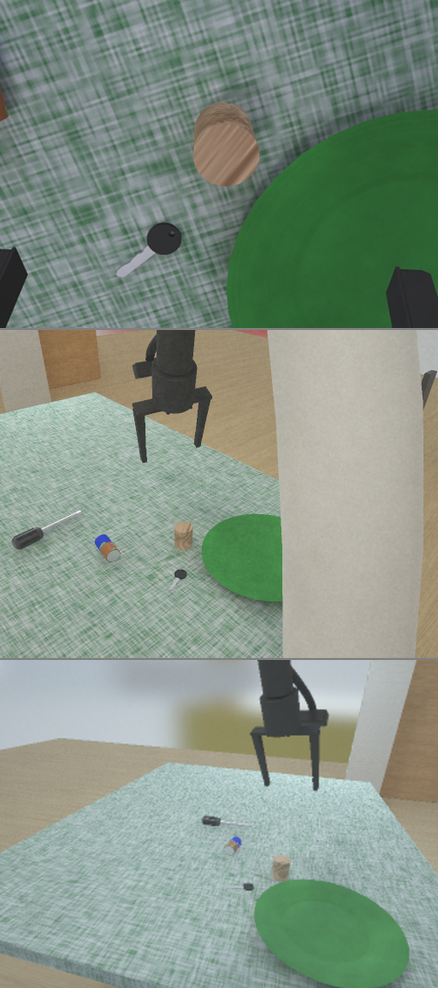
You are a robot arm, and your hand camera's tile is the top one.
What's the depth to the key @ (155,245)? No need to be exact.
33 centimetres
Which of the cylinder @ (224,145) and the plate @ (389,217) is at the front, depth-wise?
The cylinder
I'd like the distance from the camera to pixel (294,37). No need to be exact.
28 centimetres
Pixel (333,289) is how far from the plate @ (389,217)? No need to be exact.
6 centimetres
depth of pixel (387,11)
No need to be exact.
28 centimetres
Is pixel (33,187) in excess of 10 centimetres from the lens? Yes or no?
Yes
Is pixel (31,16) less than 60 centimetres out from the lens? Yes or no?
Yes
